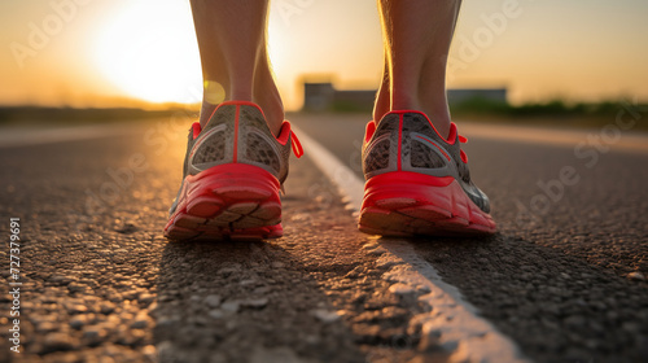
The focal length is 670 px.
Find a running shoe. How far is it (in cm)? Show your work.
Position in the image: (232, 178)
Endpoints: (204, 239), (262, 112)
Span in the image = √((262 − 204)² + (239 − 112)²) = 140 px
Physical span ≈ 10.8 cm
Depth = focal length × physical span ÷ span in the image = 670 × 10.8 ÷ 140 = 51.7 cm
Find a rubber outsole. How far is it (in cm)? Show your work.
Position in the image: (420, 208)
Endpoints: (363, 200), (491, 218)
Span in the image = √((491 − 363)² + (218 − 200)²) = 129 px
Physical span ≈ 10.1 cm
Depth = focal length × physical span ÷ span in the image = 670 × 10.1 ÷ 129 = 52.5 cm
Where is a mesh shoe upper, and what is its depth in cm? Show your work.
Position in the image: (237, 143)
Endpoints: (187, 147), (294, 140)
Span in the image = √((294 − 187)² + (147 − 140)²) = 107 px
Physical span ≈ 8.6 cm
Depth = focal length × physical span ÷ span in the image = 670 × 8.6 ÷ 107 = 53.9 cm
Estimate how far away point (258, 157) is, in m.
0.528
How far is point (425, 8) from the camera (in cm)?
55.5
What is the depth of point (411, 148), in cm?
54.5
